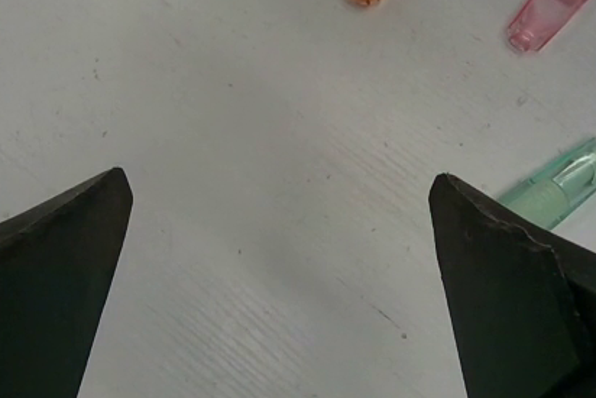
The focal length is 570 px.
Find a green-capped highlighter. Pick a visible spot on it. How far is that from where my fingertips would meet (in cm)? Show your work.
Where the fingertips would meet: pixel (278, 186), depth ≈ 14.9 cm
Green-capped highlighter: pixel (570, 178), depth ≈ 27.1 cm
Forward = object depth - fingertip depth = 27.1 - 14.9 = 12.2 cm
Right of the fingertips ≈ 13.5 cm
Down from the fingertips ≈ 1.0 cm
Straight-line distance = √(forward² + right² + down²) = √(12.2² + 13.5² + 1.0²) = 18.2 cm
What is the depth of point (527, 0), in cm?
30.1
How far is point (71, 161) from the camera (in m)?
0.300
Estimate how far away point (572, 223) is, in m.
0.279
